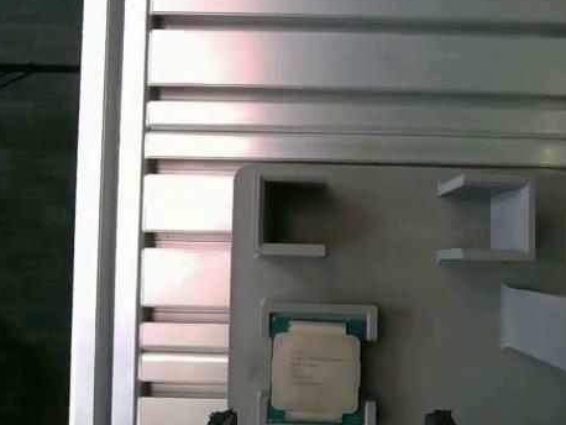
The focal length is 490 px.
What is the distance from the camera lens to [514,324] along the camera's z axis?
9.35 inches

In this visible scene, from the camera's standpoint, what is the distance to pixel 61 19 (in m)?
1.178

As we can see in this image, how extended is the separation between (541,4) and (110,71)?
239 millimetres

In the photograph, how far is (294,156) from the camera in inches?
10.47

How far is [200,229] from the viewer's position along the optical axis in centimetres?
26.5

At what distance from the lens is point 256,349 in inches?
9.89

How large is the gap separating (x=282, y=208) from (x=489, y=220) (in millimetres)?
109

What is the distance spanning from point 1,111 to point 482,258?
1218mm

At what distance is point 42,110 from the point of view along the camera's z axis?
1.149 m

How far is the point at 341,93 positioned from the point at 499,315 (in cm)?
14.5

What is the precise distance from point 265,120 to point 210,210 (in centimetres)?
5.7

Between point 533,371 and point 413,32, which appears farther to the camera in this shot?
point 413,32

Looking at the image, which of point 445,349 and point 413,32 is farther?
point 413,32

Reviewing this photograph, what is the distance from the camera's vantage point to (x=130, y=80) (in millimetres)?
273

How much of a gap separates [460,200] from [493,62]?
79 millimetres

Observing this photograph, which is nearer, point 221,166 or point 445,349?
point 445,349

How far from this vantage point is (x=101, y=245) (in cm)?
26.7

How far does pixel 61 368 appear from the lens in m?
1.086

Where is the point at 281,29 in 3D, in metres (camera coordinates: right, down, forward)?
(-0.001, -0.101, 0.274)

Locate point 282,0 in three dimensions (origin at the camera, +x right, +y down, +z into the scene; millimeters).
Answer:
(0, -116, 272)

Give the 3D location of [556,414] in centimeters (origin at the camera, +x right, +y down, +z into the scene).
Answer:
(14.2, 10.5, 24.4)
